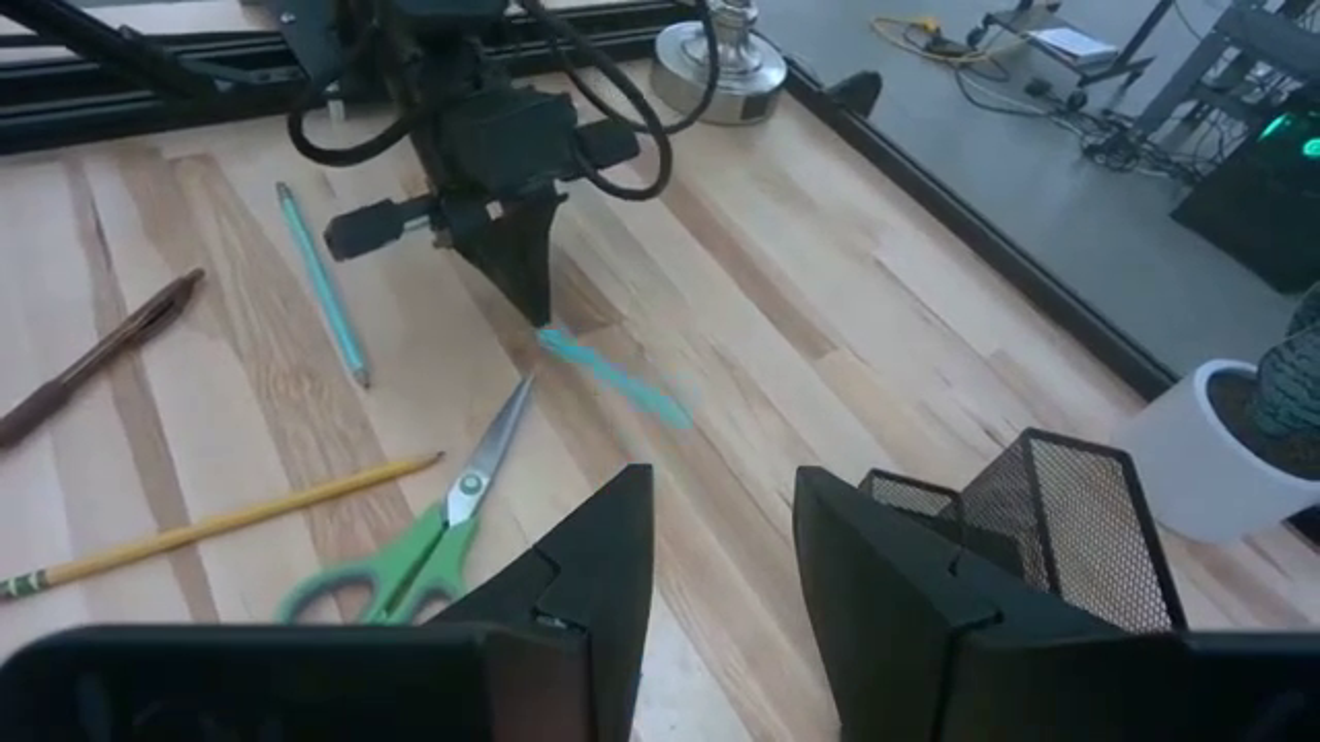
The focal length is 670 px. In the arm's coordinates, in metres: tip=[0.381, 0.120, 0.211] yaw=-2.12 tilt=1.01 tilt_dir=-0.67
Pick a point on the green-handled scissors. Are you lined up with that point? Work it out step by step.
Green-handled scissors: pixel (409, 576)
Where the gripper would land if it went straight down: (582, 728)
Gap right in the picture: about -0.086 m
Gap up in the picture: about 0.061 m
Picture right, in the arm's axes = (cos(yaw), sin(yaw)) = (cos(-2.12), sin(-2.12)) = (-0.522, -0.853)
Picture up, in the arm's axes = (-sin(yaw), cos(yaw)) = (0.853, -0.522)
Move = gap right * picture right + gap up * picture up = -0.086 * (-0.522, -0.853) + 0.061 * (0.853, -0.522) = (0.097, 0.042) m
Target = tip + move = (0.381, 0.120) + (0.097, 0.042) = (0.478, 0.162) m
Length of the move = sqrt(0.097^2 + 0.042^2) = 0.106 m
Lined up (within 0.02 m)? 0.106 >= 0.02, so no
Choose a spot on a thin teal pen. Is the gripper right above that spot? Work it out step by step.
Thin teal pen: pixel (333, 306)
Where the gripper would land if it went straight down: (582, 728)
Gap right in the picture: about -0.168 m
Gap up in the picture: about 0.222 m
Picture right, in the arm's axes = (cos(yaw), sin(yaw)) = (cos(-2.12), sin(-2.12)) = (-0.522, -0.853)
Picture up, in the arm's axes = (-sin(yaw), cos(yaw)) = (0.853, -0.522)
Move = gap right * picture right + gap up * picture up = -0.168 * (-0.522, -0.853) + 0.222 * (0.853, -0.522) = (0.277, 0.027) m
Target = tip + move = (0.381, 0.120) + (0.277, 0.027) = (0.658, 0.147) m
Length of the move = sqrt(0.277^2 + 0.027^2) = 0.278 m
Lined up (within 0.02 m)? 0.278 >= 0.02, so no
